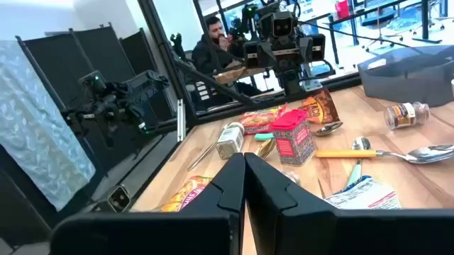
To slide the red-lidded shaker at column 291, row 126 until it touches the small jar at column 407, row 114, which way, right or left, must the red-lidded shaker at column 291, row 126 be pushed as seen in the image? right
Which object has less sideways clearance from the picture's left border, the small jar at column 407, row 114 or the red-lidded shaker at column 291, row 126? the red-lidded shaker
